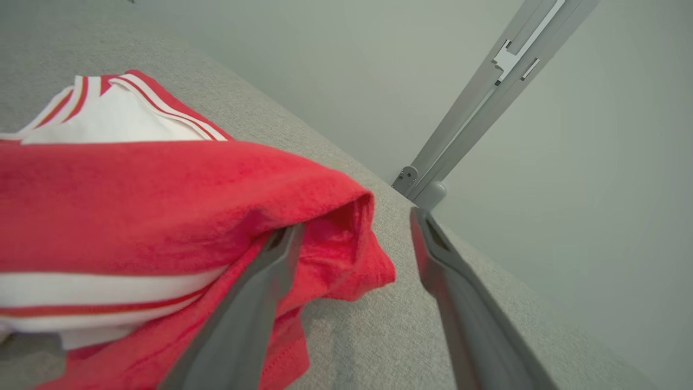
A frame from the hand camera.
Prompt: Please tell me the depth of the spot at pixel <640, 193> as seen from the camera.
[1] 10 cm
[2] 76 cm
[3] 20 cm
[4] 39 cm
Response: [4] 39 cm

Prompt: Give me the range from the camera to the spot at pixel <440, 59>.
[1] 44 cm
[2] 93 cm
Response: [1] 44 cm

Prompt: I want to know how far the spot at pixel <576, 218> is from the camera.
[1] 23 cm
[2] 12 cm
[3] 45 cm
[4] 88 cm
Response: [3] 45 cm

Prompt: Judging by depth only, is the spot at pixel <259, 20> nearer to the viewer than the spot at pixel <487, 43>?
[1] No
[2] Yes
Response: [1] No

Prompt: What's the difference between how far the spot at pixel <542, 99> is and how far the spot at pixel <158, 80> is from the camera?
[1] 29 cm
[2] 119 cm
[3] 14 cm
[4] 59 cm
Response: [3] 14 cm

Prompt: Estimate the distance that separates the spot at pixel <487, 43> and the spot at pixel <440, 59>.
[1] 4 cm
[2] 7 cm
[3] 12 cm
Response: [2] 7 cm

